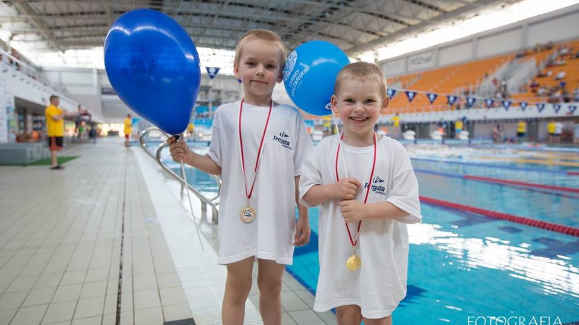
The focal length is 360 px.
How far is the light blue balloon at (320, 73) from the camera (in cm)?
147.4
